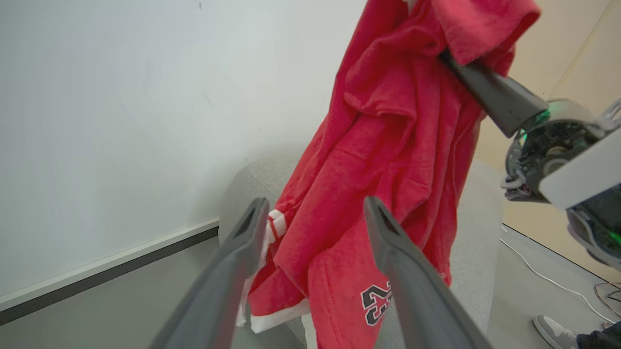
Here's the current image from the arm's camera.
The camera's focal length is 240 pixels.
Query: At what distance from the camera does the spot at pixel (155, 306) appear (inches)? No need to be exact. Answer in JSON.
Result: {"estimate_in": 22}
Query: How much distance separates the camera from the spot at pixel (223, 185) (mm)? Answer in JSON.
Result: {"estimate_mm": 662}
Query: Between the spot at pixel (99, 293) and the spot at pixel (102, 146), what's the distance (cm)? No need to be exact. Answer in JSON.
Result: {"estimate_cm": 37}
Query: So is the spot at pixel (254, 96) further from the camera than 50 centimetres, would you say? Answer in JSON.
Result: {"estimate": true}
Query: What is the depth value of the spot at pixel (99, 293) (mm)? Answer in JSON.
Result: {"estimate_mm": 531}
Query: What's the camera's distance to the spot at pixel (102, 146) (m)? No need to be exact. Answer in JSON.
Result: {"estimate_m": 0.41}
